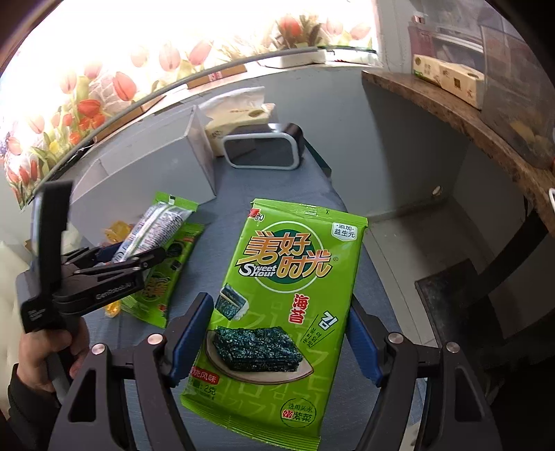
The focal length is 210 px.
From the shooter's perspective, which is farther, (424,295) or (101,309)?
(424,295)

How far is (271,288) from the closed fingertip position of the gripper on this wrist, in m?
0.023

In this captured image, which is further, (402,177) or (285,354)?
(402,177)

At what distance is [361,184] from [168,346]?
2.776 feet

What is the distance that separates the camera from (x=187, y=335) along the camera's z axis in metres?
0.079

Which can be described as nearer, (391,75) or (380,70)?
(391,75)

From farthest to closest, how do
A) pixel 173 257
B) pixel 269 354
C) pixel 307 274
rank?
pixel 173 257 → pixel 307 274 → pixel 269 354

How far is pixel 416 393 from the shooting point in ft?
0.426

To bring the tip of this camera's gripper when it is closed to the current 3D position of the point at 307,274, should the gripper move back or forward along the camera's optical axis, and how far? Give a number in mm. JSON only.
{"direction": "back", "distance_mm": 19}

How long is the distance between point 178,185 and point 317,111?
18.39 inches

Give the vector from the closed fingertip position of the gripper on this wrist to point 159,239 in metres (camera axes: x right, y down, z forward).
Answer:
(-0.135, -0.037, 0.097)

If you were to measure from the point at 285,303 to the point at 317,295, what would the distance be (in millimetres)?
17

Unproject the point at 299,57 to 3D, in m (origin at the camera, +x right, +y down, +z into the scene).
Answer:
(0.074, -0.530, 0.447)

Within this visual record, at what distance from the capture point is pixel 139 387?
0.046 meters

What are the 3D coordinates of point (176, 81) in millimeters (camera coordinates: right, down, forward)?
(-254, -417, 400)

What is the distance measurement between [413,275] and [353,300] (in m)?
0.868

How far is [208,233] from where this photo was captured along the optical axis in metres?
0.290

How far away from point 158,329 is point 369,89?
29.84 inches

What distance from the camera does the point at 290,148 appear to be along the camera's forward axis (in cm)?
30.6

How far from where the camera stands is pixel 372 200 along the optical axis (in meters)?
0.848

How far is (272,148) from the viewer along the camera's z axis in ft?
1.038

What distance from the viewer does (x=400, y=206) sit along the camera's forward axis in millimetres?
909

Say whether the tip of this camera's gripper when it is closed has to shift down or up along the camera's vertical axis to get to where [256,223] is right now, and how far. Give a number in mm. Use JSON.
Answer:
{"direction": "up", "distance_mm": 46}

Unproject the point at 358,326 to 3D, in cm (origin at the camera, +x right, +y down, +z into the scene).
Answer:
(3.9, 4.0, 8.7)

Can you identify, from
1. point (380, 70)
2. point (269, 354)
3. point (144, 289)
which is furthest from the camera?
point (380, 70)

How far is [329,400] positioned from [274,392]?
0.349ft

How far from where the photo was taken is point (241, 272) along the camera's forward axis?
11.4cm
